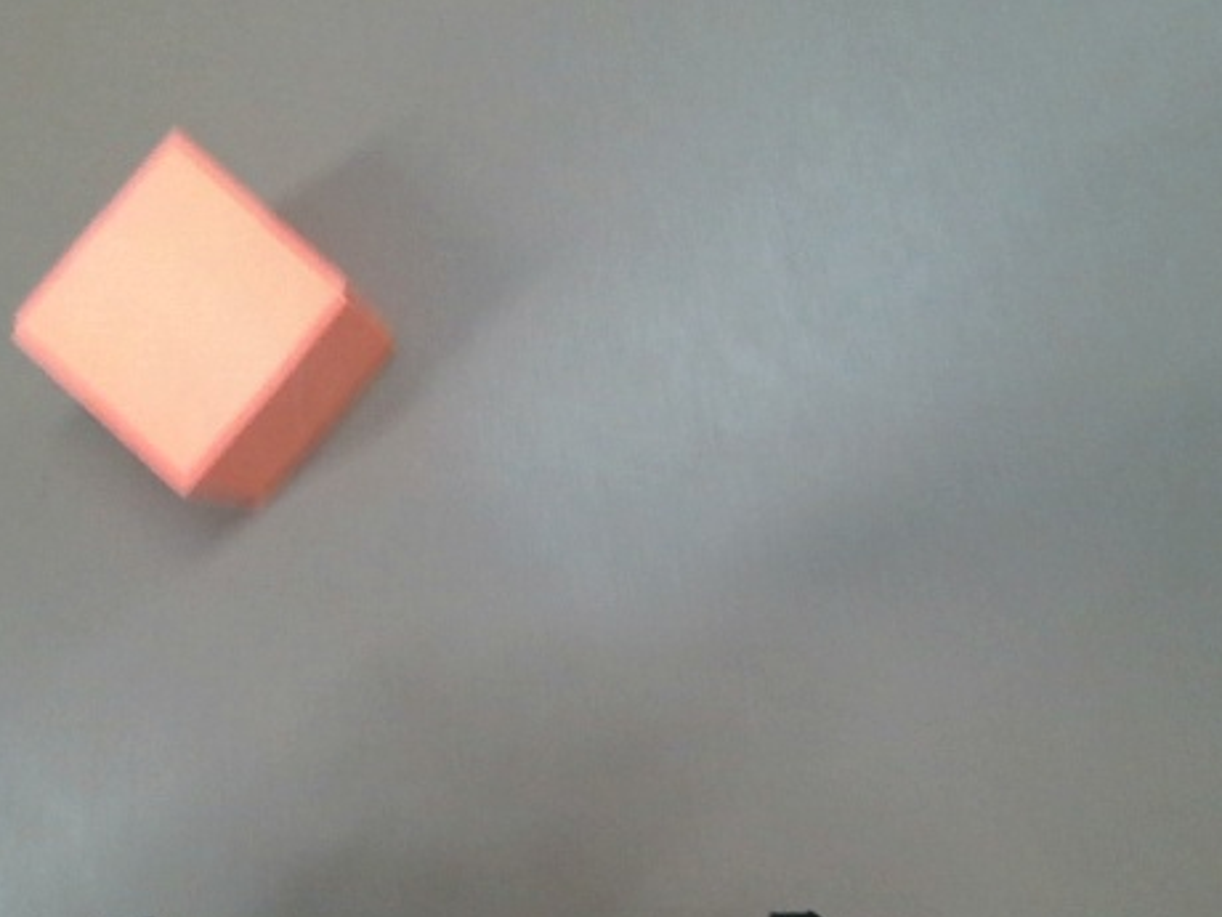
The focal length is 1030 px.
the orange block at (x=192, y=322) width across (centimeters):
7.8
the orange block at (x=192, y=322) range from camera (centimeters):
24.4
